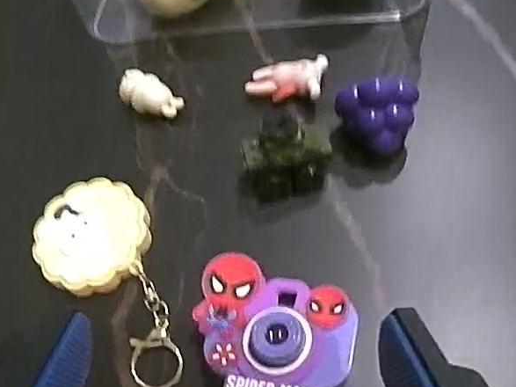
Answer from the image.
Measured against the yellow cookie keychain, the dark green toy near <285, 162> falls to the right in the image.
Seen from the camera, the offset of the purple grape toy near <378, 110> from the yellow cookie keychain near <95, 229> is 5.0 in to the right, 2.1 in up and 0.2 in back.
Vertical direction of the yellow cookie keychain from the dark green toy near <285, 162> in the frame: down
